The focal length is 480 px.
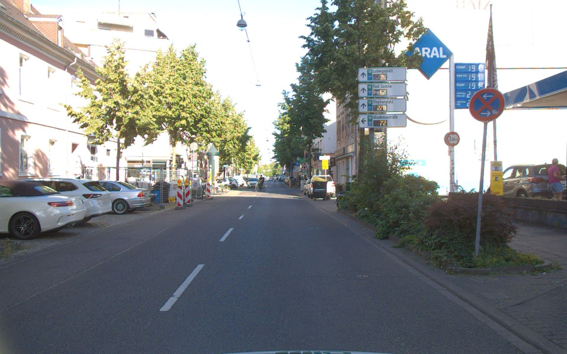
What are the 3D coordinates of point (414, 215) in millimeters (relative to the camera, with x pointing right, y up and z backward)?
(2941, -917, -11088)

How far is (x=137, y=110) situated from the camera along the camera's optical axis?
22.6 meters

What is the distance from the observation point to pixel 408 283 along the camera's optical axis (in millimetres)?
7183

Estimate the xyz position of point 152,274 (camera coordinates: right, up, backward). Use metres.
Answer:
(-2.21, -1.56, -7.77)

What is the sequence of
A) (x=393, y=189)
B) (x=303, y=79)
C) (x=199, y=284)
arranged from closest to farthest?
(x=199, y=284)
(x=393, y=189)
(x=303, y=79)

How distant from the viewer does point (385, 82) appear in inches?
720

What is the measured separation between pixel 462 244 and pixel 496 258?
71 cm

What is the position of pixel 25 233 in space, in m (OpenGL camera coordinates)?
(-6.61, -1.44, -12.02)

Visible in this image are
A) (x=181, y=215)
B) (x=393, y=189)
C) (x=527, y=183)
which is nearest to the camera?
(x=393, y=189)

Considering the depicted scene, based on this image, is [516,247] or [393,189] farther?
[393,189]

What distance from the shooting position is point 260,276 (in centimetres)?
743

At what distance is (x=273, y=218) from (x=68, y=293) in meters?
11.8

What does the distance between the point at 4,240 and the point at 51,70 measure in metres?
17.3

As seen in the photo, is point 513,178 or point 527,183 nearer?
point 527,183

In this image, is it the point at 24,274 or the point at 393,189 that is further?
the point at 393,189

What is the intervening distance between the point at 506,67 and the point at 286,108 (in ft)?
66.1

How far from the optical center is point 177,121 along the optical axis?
3546 cm

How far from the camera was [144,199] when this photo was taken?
798 inches

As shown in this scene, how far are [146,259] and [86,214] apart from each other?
16.6 feet

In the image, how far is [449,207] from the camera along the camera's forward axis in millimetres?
8911

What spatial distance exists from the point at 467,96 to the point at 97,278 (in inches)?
675

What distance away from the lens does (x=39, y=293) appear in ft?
21.7

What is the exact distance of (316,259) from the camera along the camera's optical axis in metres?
9.21
